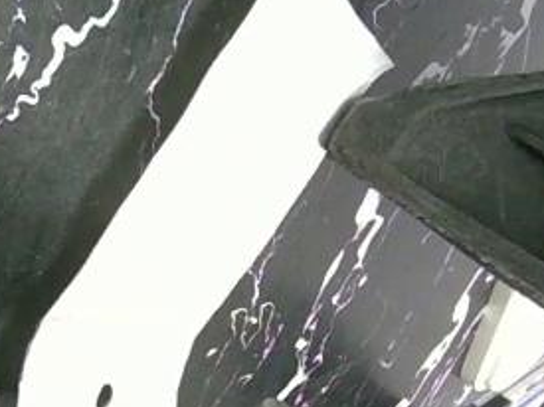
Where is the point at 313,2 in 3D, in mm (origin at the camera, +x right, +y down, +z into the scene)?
(7, -37, 167)

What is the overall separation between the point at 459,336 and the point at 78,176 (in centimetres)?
30.7

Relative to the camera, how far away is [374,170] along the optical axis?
0.614ft

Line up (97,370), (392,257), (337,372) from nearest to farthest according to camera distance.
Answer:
(97,370) < (392,257) < (337,372)

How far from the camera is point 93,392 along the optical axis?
0.584ft

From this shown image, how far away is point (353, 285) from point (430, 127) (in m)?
0.09

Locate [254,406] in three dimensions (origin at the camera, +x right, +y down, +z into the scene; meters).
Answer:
(-0.006, 0.061, 0.257)

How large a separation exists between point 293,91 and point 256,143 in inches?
0.50

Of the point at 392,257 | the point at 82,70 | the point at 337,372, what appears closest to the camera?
the point at 82,70

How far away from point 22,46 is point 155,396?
0.359 feet

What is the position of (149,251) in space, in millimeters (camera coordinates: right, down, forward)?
(-24, 10, 166)

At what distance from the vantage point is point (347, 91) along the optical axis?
0.646 feet

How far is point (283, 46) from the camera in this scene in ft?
0.55

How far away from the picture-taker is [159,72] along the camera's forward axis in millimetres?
141

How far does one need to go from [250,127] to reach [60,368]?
60mm

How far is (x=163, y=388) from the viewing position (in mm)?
203

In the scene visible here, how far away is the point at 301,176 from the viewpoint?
0.659 ft

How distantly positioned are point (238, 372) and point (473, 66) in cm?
10.4

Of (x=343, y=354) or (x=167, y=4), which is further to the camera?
(x=343, y=354)

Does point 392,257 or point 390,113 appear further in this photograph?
point 392,257

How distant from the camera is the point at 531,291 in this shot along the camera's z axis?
19.1 centimetres

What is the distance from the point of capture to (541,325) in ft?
1.50

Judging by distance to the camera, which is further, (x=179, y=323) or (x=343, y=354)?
(x=343, y=354)
